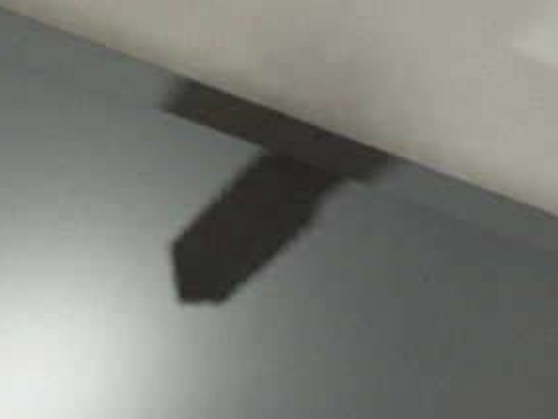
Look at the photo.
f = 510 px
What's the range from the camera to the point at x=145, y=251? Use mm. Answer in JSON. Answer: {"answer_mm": 115}
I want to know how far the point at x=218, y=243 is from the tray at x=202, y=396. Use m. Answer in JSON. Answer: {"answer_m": 0.038}
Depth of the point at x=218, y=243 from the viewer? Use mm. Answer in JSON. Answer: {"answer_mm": 114}
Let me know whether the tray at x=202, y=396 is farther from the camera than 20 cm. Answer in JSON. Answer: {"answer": false}
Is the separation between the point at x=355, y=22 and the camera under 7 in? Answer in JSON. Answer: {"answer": true}
